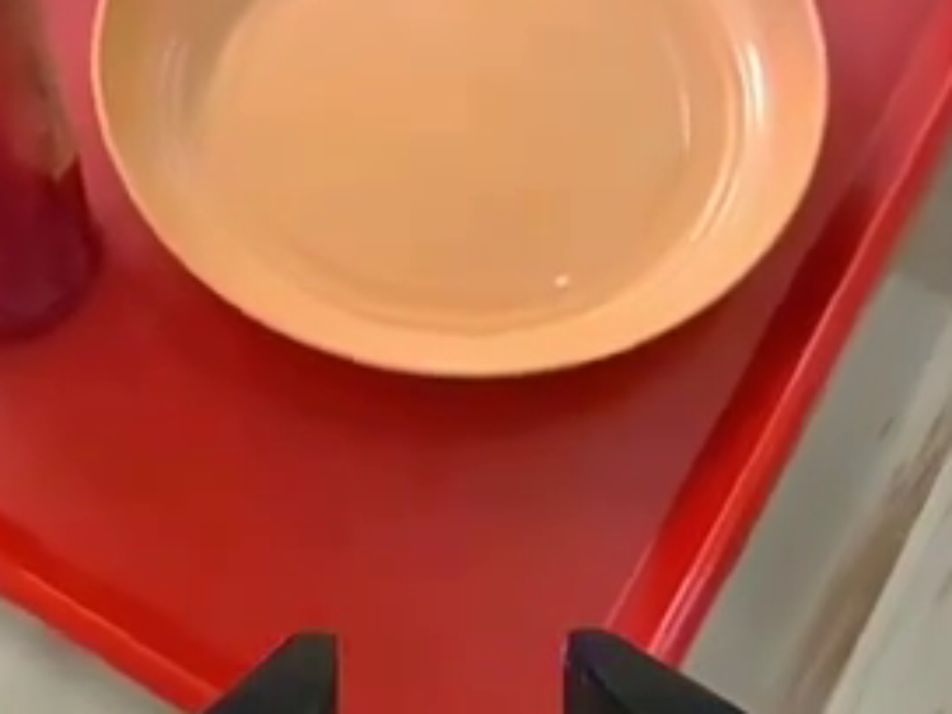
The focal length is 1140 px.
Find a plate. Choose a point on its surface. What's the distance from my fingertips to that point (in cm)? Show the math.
Where the fingertips would meet: pixel (466, 687), depth: about 11.0 cm
Plate: pixel (460, 61), depth: about 41.9 cm
Ahead = object depth - fingertip depth = 41.9 - 11.0 = 30.9 cm
Right of the fingertips: about 2.7 cm
Down from the fingertips: about -17.8 cm
Distance = sqrt(ahead^2 + right^2 + down^2) = sqrt(30.9^2 + 2.7^2 + (-17.8)^2) = 35.8 cm
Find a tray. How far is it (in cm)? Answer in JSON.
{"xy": [208, 491], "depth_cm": 36.9}
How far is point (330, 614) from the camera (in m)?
0.357
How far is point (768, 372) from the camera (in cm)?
37.4
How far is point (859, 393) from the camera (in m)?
0.385
